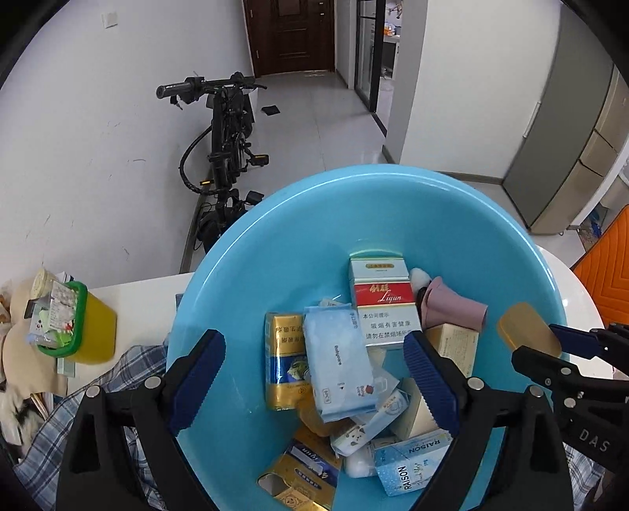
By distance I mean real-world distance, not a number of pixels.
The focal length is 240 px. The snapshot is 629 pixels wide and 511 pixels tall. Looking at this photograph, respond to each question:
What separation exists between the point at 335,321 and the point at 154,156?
1124 millimetres

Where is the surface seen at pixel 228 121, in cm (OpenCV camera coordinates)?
(-44.0, -73.7, 102.0)

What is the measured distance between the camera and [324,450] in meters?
0.17

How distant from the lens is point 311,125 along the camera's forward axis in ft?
5.95

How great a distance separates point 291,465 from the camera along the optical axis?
12.6cm

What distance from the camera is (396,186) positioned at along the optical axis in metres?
0.17

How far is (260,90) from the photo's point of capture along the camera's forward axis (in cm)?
239.8

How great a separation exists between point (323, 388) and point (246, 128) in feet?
6.75

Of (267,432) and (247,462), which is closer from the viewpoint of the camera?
(247,462)

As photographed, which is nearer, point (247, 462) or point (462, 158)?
point (247, 462)

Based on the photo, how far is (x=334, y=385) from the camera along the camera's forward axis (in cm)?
14.6

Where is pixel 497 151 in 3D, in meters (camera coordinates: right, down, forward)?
(1.279, -0.794, 1.179)

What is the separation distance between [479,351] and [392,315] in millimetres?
117

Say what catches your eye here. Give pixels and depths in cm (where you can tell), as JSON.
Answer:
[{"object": "large blue basin", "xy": [299, 244], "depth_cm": 18.3}, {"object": "plaid cloth", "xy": [59, 417]}, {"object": "light blue wipes pack", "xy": [338, 362], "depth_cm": 15.7}, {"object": "bicycle", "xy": [224, 149], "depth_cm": 73.0}, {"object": "amber plastic case", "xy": [527, 330]}, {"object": "pink holder", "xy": [452, 311], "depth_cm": 18.2}]

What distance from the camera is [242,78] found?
0.63m

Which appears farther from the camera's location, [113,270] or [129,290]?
[113,270]

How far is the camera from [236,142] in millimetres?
1071

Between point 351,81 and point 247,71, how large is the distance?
1.38 metres
